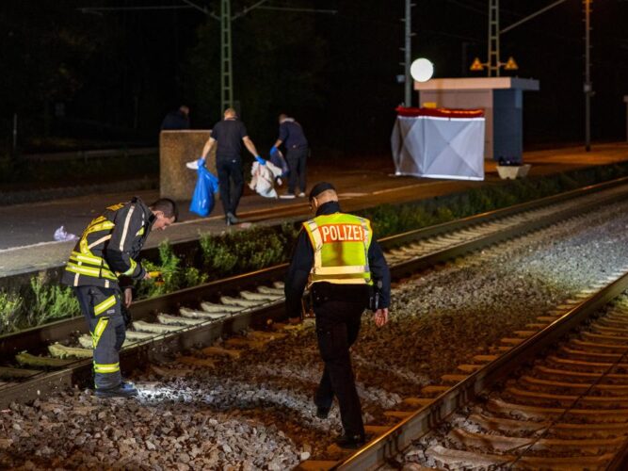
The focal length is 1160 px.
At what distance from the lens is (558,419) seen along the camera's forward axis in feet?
27.4

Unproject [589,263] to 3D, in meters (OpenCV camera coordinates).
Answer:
(4.04, 0.41, 16.95)

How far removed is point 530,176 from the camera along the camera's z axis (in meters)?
33.2

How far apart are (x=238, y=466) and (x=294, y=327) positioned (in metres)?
4.85

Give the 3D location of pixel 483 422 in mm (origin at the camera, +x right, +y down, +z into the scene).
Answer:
(1214, 1338, 8299)

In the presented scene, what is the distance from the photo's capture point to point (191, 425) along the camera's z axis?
804 cm

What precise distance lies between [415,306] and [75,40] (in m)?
32.7

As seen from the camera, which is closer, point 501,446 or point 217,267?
point 501,446

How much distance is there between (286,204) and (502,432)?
15.3m

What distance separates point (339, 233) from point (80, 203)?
61.6 feet

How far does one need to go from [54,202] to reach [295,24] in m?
26.6

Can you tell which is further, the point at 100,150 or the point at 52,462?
the point at 100,150

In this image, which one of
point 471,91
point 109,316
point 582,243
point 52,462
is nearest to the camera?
point 52,462

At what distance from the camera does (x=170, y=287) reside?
14383mm

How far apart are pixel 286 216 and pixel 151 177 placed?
12.4m

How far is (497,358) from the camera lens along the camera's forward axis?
9806mm

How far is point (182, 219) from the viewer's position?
67.9 feet

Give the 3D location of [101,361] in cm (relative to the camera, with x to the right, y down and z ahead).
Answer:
(-159, 94, 869)

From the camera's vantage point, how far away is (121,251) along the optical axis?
27.1 ft

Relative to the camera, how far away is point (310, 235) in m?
7.10

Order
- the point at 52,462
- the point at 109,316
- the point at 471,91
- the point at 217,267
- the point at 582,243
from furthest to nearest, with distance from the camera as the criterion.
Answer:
1. the point at 471,91
2. the point at 582,243
3. the point at 217,267
4. the point at 109,316
5. the point at 52,462

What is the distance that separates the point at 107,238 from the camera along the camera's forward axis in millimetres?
8382

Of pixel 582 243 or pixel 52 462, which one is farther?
pixel 582 243
